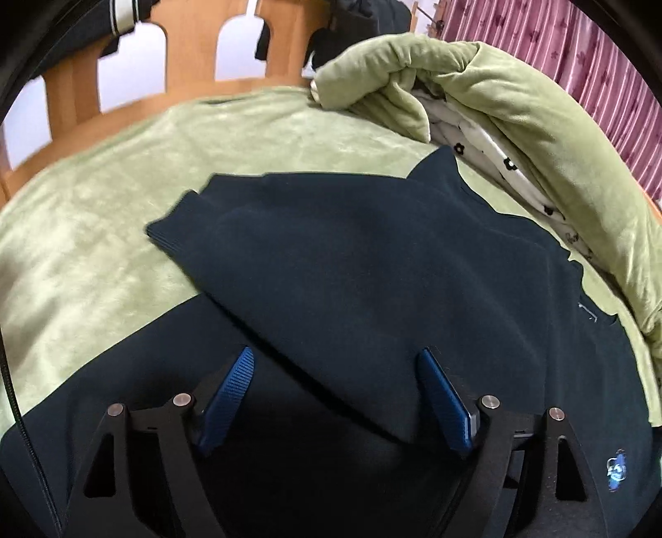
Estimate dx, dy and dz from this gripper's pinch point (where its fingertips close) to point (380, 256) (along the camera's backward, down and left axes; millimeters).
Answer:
(-9, -51, -23)

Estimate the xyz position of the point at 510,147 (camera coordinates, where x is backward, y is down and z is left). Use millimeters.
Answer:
(-304, -223, -287)

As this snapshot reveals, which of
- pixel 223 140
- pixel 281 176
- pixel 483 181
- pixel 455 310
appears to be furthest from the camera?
pixel 483 181

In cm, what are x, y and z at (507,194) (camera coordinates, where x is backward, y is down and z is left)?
(-35.7, -15.5, -30.2)

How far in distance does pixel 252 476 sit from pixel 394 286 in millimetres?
113

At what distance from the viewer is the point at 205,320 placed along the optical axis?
0.113 metres

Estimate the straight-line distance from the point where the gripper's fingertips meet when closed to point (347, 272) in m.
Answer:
0.042

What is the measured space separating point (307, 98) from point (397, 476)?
0.659 metres

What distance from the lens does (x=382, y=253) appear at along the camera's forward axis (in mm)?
140

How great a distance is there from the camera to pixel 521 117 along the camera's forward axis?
0.253 m

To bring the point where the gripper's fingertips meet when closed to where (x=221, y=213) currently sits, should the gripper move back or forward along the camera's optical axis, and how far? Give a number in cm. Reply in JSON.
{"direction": "forward", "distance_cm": 2.9}

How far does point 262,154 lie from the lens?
254mm

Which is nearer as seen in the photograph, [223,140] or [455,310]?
[455,310]

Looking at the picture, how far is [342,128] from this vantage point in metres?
0.368

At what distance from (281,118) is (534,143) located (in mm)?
414

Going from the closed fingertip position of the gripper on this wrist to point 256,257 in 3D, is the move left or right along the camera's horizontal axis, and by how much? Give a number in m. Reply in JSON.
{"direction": "left", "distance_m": 0.044}

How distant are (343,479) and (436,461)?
0.142 ft

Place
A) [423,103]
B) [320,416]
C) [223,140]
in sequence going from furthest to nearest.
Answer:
[423,103]
[223,140]
[320,416]

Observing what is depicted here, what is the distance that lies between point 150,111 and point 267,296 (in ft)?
1.599

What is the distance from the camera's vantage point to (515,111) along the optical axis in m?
0.255

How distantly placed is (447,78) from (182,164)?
443mm

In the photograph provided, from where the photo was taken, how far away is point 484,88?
27.5 cm

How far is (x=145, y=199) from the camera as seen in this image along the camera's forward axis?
17.5cm

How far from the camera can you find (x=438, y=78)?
1.071ft

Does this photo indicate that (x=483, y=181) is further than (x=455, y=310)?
Yes

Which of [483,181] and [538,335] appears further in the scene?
[483,181]

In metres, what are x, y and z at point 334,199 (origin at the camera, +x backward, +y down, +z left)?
(-0.167, -0.056, 0.001)
